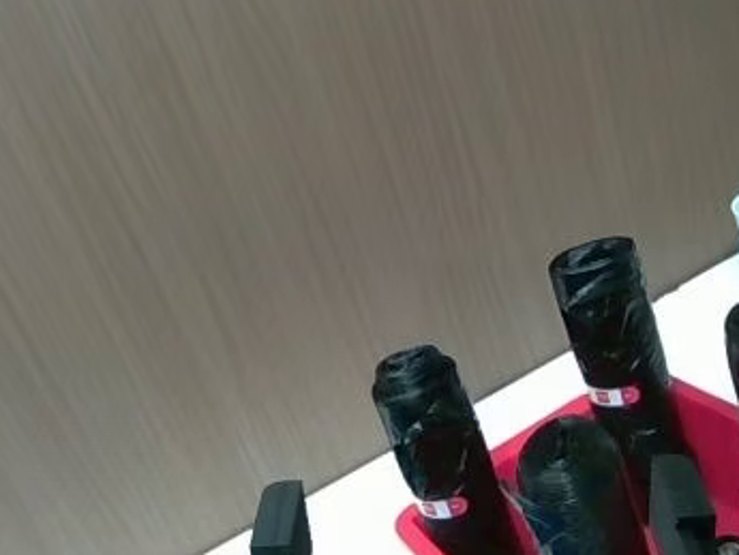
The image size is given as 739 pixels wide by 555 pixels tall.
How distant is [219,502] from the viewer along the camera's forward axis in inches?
23.59

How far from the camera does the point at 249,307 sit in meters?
0.571

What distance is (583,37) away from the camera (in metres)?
0.611

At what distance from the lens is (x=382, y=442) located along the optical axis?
0.638 m

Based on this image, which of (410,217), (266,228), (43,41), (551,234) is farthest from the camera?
(551,234)

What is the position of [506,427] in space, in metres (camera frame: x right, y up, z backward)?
(0.102, -0.110, -0.624)

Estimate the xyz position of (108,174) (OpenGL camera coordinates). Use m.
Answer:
(-0.156, 0.062, -0.518)

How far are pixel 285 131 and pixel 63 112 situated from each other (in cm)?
13.3

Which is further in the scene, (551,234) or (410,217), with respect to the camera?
(551,234)

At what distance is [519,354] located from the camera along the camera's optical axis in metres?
0.665

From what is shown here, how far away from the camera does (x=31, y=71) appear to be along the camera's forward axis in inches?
19.24

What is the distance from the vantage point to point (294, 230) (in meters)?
0.569

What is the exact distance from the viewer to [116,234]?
0.528 meters

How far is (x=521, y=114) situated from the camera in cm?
60.9

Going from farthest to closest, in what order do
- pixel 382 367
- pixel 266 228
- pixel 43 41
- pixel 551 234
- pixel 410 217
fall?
pixel 551 234, pixel 410 217, pixel 266 228, pixel 43 41, pixel 382 367

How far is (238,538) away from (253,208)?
233 millimetres

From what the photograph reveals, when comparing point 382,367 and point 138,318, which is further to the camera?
point 138,318

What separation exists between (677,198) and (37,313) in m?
0.490

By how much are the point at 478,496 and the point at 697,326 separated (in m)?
0.325

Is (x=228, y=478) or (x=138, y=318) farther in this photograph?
(x=228, y=478)

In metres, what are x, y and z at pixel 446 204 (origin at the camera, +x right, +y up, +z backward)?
(0.056, 0.053, -0.605)

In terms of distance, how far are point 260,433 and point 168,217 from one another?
165 millimetres

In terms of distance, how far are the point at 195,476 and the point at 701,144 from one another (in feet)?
1.545
